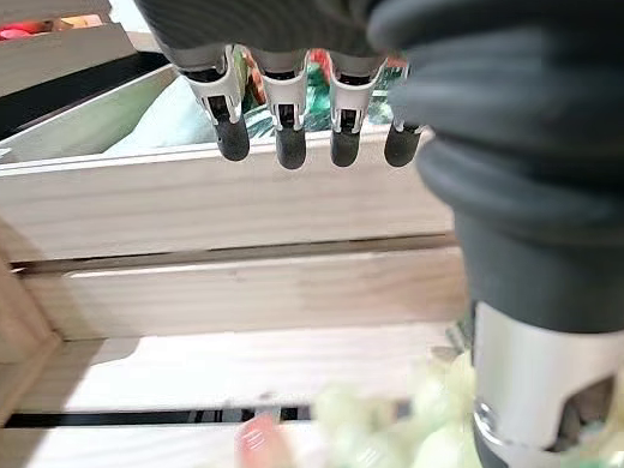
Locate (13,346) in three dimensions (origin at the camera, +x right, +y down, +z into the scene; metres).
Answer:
(-0.220, 0.083, 0.281)

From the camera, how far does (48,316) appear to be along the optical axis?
1.008 ft

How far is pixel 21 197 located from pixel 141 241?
0.081 meters

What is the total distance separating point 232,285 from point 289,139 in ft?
0.481

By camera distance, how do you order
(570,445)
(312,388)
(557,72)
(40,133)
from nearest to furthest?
1. (557,72)
2. (570,445)
3. (312,388)
4. (40,133)

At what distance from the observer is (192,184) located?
251 millimetres

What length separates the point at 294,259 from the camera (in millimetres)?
271

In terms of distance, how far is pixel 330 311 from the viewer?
0.955ft

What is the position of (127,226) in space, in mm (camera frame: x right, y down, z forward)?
(-130, -5, 269)

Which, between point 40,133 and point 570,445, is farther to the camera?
point 40,133

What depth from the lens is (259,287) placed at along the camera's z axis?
285 millimetres

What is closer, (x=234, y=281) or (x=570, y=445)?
(x=570, y=445)

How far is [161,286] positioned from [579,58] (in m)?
0.293

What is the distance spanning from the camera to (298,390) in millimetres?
252

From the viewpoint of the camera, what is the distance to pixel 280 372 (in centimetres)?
27.0

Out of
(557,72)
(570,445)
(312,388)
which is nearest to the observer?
(557,72)

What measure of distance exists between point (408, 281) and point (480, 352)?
203 millimetres

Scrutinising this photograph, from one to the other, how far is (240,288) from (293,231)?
6.4 cm

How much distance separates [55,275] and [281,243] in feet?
0.577

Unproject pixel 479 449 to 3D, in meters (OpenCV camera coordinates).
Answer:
(0.037, 0.047, 0.081)

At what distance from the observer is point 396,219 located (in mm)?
256

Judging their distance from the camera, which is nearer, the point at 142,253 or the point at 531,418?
the point at 531,418

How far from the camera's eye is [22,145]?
0.319 metres
